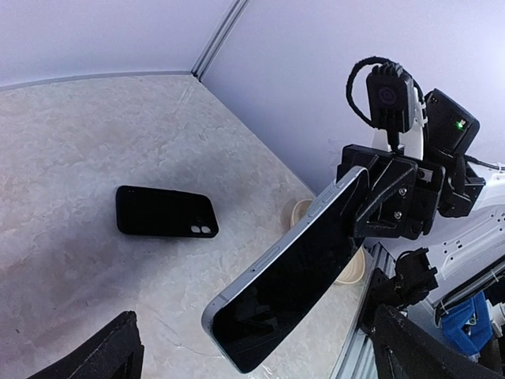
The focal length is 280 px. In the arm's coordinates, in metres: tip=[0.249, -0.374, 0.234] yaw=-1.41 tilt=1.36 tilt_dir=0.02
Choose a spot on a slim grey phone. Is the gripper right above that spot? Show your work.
Slim grey phone: at (258, 309)
Going straight down, the gripper lands at: (217, 349)
Gap right in the picture ≈ 0.017 m
Gap up in the picture ≈ 0.022 m
Picture right, in the arm's axes = (cos(yaw), sin(yaw)) = (cos(-1.41), sin(-1.41)) = (0.160, -0.987)
Picture up, in the arm's axes = (-sin(yaw), cos(yaw)) = (0.987, 0.160)
Move = gap right * picture right + gap up * picture up = 0.017 * (0.160, -0.987) + 0.022 * (0.987, 0.160) = (0.024, -0.013) m
New position = tip + move = (0.249, -0.374) + (0.024, -0.013) = (0.273, -0.387) m
Length of the move = sqrt(0.024^2 + (-0.013)^2) = 0.027 m
Lined up (within 0.02 m)? 0.027 >= 0.02, so no
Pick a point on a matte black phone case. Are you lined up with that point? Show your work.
Matte black phone case: at (153, 212)
Going straight down, the gripper lands at: (217, 349)
Gap right in the picture ≈ -0.030 m
Gap up in the picture ≈ 0.226 m
Picture right, in the arm's axes = (cos(yaw), sin(yaw)) = (cos(-1.41), sin(-1.41)) = (0.160, -0.987)
Picture up, in the arm's axes = (-sin(yaw), cos(yaw)) = (0.987, 0.160)
Move = gap right * picture right + gap up * picture up = -0.030 * (0.160, -0.987) + 0.226 * (0.987, 0.160) = (0.218, 0.066) m
New position = tip + move = (0.249, -0.374) + (0.218, 0.066) = (0.467, -0.308) m
Length of the move = sqrt(0.218^2 + 0.066^2) = 0.228 m
Lined up (within 0.02 m)? 0.228 >= 0.02, so no
